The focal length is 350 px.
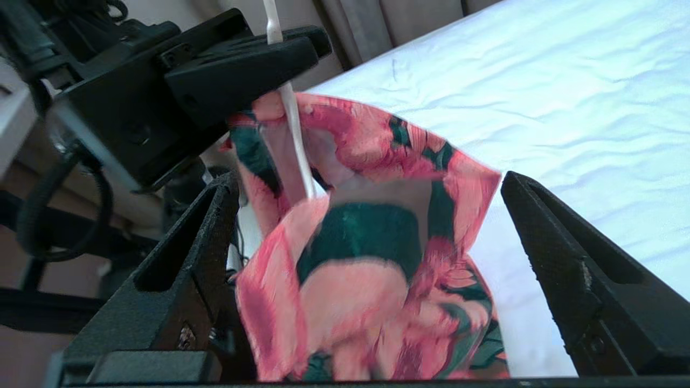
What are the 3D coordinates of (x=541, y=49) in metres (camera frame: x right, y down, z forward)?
(0.343, -0.252, 0.591)

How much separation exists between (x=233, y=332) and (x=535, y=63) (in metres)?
0.649

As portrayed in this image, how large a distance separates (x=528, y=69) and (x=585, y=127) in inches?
6.14

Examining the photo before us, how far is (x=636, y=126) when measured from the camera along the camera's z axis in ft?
1.482

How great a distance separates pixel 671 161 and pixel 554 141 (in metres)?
0.129

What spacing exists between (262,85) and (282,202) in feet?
0.231

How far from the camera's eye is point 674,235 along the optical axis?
37.0 cm

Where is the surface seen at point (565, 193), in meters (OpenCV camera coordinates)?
(0.288, -0.001, 0.443)

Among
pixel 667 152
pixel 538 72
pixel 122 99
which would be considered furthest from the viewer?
pixel 538 72

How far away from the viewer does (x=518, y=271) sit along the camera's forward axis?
16.51 inches

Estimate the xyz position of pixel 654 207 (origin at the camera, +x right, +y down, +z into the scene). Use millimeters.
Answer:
(360, 16, 392)

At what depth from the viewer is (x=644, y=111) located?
1.501ft

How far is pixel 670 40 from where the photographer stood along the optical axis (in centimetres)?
49.8

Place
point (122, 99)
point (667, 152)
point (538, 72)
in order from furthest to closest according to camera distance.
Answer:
point (538, 72) → point (667, 152) → point (122, 99)

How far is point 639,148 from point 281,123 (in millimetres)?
490

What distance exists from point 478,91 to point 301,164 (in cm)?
51.7

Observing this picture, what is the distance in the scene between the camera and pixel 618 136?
455 mm

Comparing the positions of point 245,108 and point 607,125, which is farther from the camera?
point 607,125

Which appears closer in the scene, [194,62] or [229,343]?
[194,62]

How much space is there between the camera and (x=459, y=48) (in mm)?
676

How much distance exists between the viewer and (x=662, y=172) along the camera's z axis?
40.9 cm

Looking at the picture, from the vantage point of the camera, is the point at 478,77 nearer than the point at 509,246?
No

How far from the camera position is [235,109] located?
159 millimetres
